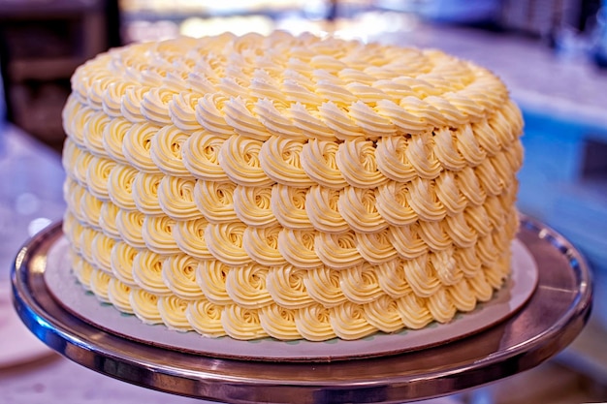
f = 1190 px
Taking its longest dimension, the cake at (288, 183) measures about 235 millimetres.
